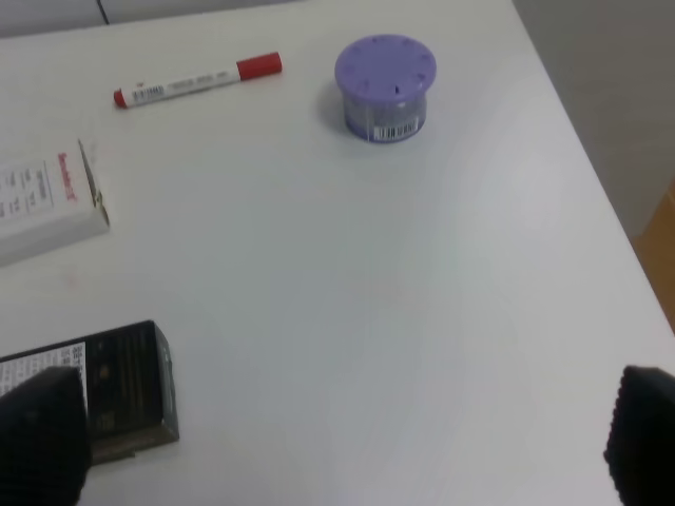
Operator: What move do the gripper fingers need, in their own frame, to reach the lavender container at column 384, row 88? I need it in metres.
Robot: 0.041 metres right, then 0.005 metres up, then 0.376 metres forward
